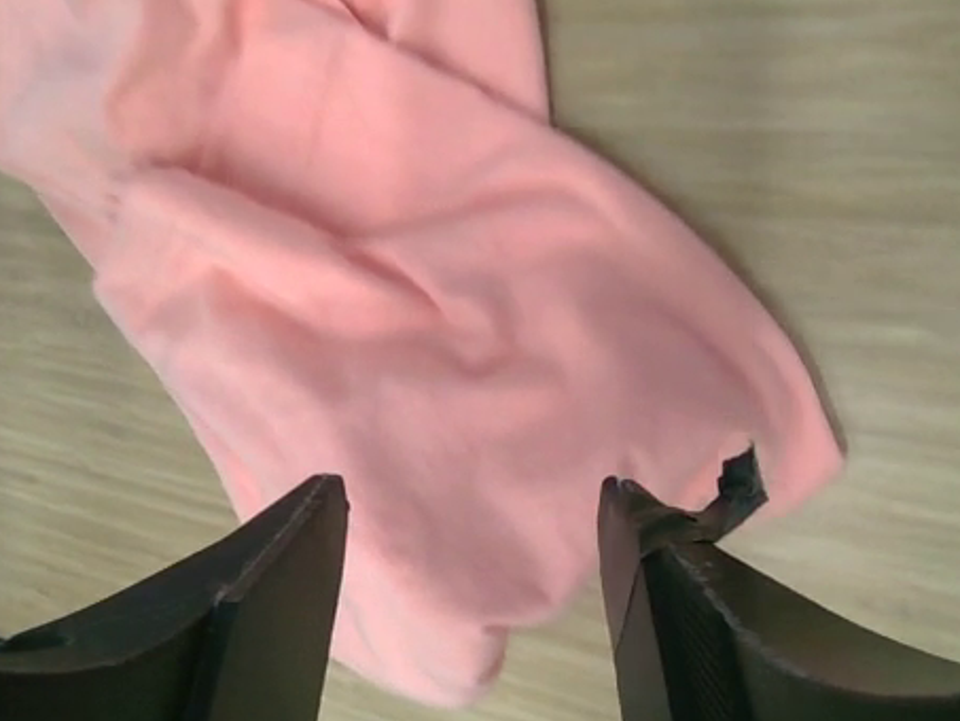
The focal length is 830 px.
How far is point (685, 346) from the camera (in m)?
0.252
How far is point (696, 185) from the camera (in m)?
0.246
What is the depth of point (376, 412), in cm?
25.0
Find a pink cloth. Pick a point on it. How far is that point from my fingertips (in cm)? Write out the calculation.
Where the fingertips would meet: pixel (468, 498), depth ≈ 14.9 cm
Pink cloth: pixel (272, 100), depth ≈ 29.0 cm
Forward = object depth − fingertip depth = 29.0 − 14.9 = 14.1 cm
Right of the fingertips ≈ -7.2 cm
Down from the fingertips ≈ -12.2 cm
Straight-line distance = √(forward² + right² + down²) = √(14.1² + (-7.2)² + (-12.2)²) = 20.0 cm
